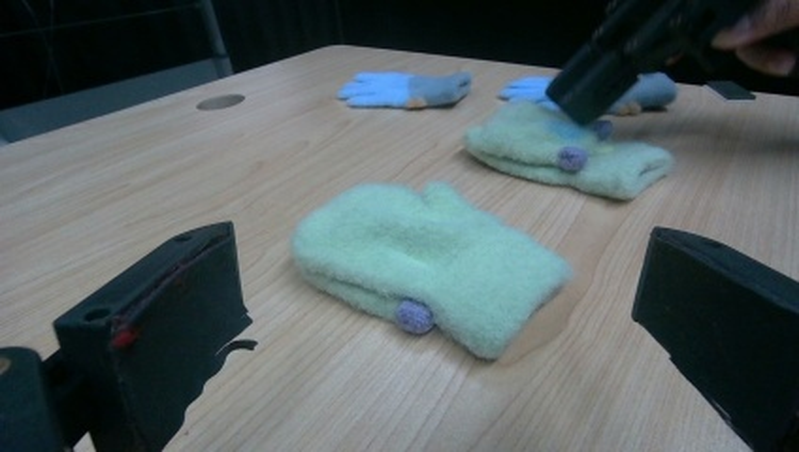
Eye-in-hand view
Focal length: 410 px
<question>With two side-by-side cameras at this spot, which would have the bigger pixel offset between views: the fluffy light-blue shark-faced glove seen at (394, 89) or the green mitten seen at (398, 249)?</question>
<answer>The green mitten.</answer>
<question>Starting at the camera, which would the arm touch after the shorter straight move, the fluffy light-blue shark-faced glove or the green mitten?</question>
<answer>The green mitten.</answer>
<question>If the photo is trimmed a little at a time from the bottom, which of the fluffy light-blue shark-faced glove or the green mitten gets cut off first?</question>
<answer>The green mitten.</answer>
